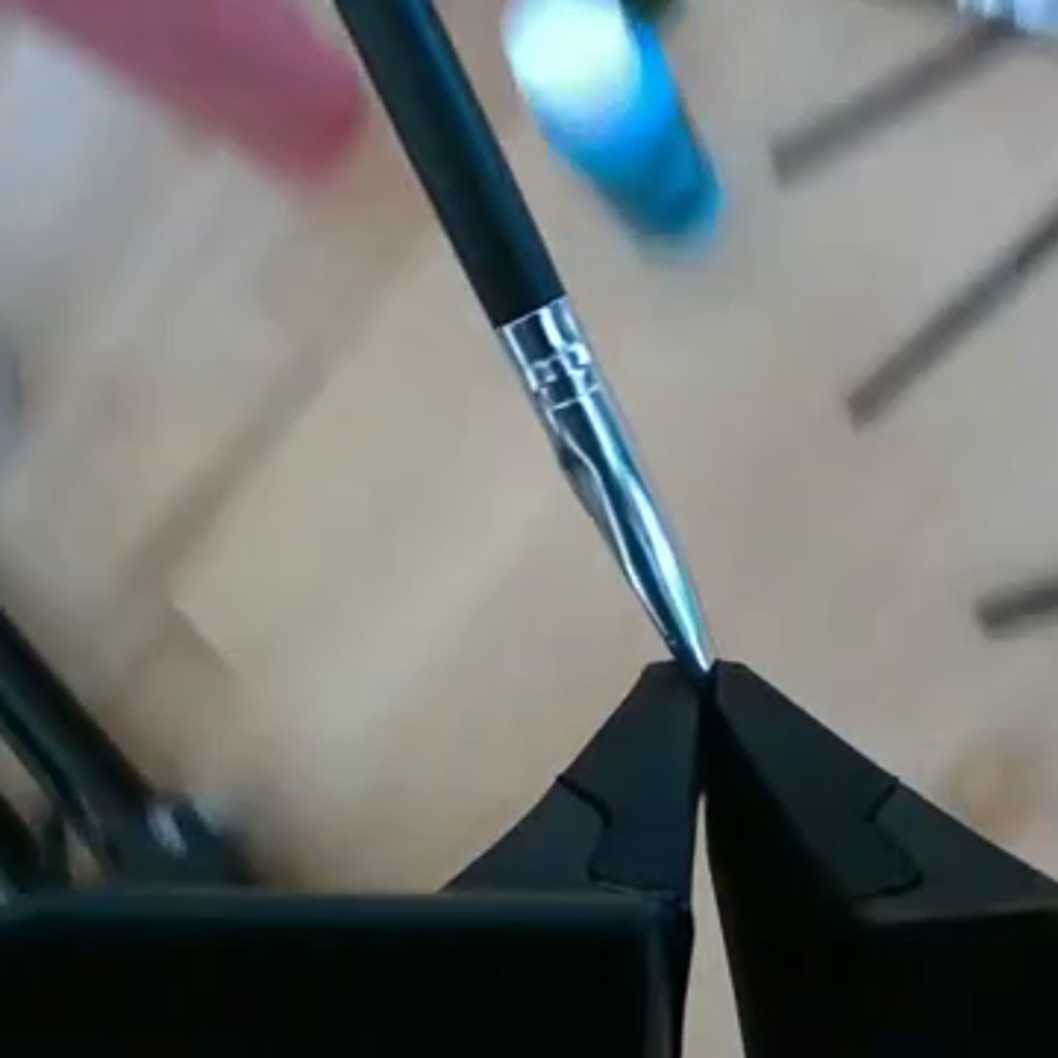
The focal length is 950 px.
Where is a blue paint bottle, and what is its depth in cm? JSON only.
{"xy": [589, 63], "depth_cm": 20.2}
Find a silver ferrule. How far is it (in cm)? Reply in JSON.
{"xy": [545, 342], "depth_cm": 9.7}
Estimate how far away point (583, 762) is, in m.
0.079
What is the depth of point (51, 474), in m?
0.369
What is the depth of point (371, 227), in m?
0.329
